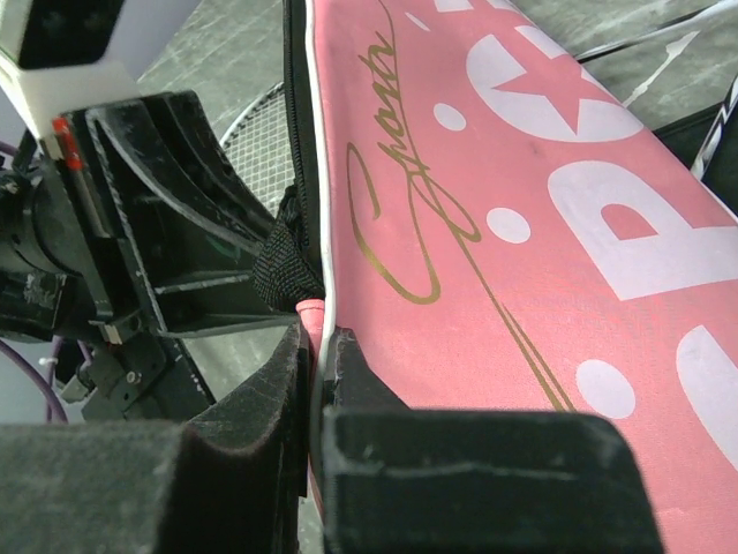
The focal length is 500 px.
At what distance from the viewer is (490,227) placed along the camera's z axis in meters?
0.199

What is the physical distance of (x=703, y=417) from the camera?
0.187 meters

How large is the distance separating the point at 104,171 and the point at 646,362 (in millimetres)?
218

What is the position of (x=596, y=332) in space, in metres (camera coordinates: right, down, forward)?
(0.085, 0.021, 0.190)

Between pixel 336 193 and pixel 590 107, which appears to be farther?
pixel 590 107

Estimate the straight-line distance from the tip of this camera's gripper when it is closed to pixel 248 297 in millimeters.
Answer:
74

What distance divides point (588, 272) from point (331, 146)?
0.118 metres

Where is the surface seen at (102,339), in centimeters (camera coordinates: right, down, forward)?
(-25.8, 6.0, 46.9)

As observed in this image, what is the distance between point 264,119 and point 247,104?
0.038 metres

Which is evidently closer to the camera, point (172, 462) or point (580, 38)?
point (172, 462)

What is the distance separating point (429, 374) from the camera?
0.497 feet

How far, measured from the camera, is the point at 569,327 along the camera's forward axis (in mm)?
187

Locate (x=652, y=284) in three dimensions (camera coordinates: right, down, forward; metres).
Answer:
(0.118, 0.003, 0.214)

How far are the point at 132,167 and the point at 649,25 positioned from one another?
347 millimetres

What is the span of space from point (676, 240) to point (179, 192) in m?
0.219

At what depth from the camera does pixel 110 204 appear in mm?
190

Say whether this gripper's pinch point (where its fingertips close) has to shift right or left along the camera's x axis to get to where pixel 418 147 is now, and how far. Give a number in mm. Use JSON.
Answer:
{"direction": "right", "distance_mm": 32}

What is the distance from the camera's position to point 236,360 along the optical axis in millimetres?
414

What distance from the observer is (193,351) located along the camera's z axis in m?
0.439

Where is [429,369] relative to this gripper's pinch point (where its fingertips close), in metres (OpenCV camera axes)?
(0.031, 0.010, 0.004)

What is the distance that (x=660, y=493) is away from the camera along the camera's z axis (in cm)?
16.7

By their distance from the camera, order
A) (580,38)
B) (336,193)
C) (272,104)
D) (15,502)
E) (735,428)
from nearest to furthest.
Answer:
(15,502)
(336,193)
(735,428)
(580,38)
(272,104)

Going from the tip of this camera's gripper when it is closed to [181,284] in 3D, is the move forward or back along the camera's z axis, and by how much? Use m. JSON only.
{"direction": "forward", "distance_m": 0.058}

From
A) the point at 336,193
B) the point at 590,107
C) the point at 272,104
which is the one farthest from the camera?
the point at 272,104

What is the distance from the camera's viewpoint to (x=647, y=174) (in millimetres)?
253

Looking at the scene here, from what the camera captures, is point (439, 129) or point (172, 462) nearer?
point (172, 462)

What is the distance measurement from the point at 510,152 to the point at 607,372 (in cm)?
10.5
